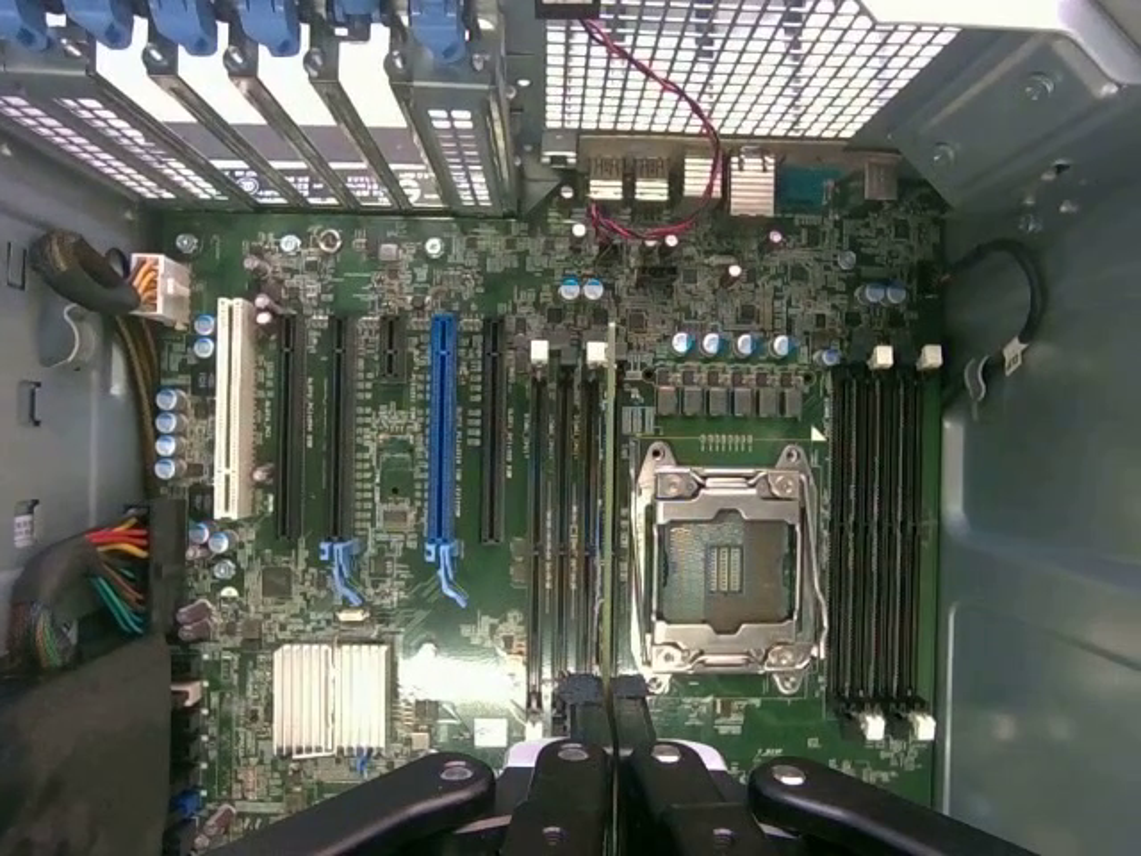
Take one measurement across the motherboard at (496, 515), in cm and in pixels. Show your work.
Physical size ≈ 30.4 cm
Edge pixels: (192, 531), (936, 492)
Apparent size = √((936 - 192)² + (531 - 492)²) = 745 px
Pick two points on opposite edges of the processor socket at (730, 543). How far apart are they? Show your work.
Physical size ≈ 8.3 cm
Edge pixels: (727, 671), (732, 468)
Apparent size = √((732 - 727)² + (671 - 468)²) = 203 px
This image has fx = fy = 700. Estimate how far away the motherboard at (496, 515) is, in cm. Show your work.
Distance from the camera = focal length × physical size / apparent size = 700 × 30.4 / 745 = 28.6 cm
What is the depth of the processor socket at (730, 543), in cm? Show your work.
Distance from the camera = focal length × physical size / apparent size = 700 × 8.3 / 203 = 28.6 cm
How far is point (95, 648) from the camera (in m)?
0.232
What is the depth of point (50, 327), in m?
0.232
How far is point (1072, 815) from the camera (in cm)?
21.8
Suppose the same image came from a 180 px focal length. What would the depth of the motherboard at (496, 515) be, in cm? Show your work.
Distance from the camera = focal length × physical size / apparent size = 180 × 30.4 / 745 = 7.3 cm
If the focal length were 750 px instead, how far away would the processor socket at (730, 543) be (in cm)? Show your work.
Distance from the camera = focal length × physical size / apparent size = 750 × 8.3 / 203 = 30.7 cm
